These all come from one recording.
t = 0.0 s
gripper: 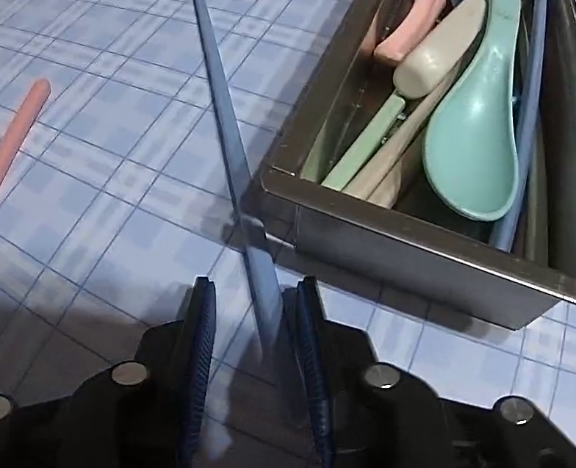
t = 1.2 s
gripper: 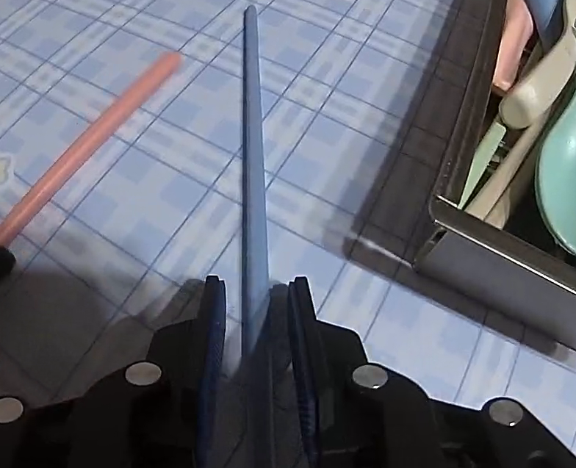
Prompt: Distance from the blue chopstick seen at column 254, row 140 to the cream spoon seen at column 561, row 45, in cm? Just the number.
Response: 14.7

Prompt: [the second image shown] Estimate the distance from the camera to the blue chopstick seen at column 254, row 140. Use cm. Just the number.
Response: 16.2

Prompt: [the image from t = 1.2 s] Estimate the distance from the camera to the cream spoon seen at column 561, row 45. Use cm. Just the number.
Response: 16.6

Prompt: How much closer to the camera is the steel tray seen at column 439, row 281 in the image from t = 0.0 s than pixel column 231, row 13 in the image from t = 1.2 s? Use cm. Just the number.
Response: 7.2

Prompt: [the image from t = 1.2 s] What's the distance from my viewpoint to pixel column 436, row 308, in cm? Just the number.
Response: 14.0

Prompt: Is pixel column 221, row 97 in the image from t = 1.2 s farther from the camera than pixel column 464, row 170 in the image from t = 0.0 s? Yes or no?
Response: Yes

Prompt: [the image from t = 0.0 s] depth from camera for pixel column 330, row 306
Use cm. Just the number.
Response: 13.7

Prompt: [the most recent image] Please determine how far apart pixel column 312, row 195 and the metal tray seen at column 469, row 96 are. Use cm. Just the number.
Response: 6.2

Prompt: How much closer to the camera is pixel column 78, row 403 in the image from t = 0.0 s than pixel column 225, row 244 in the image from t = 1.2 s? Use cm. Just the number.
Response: 7.2

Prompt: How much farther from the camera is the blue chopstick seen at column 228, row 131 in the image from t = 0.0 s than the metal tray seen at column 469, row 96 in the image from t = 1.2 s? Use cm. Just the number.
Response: 3.5

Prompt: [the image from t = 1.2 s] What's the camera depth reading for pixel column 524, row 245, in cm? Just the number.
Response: 10.7

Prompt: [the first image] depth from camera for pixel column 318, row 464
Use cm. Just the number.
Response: 11.4

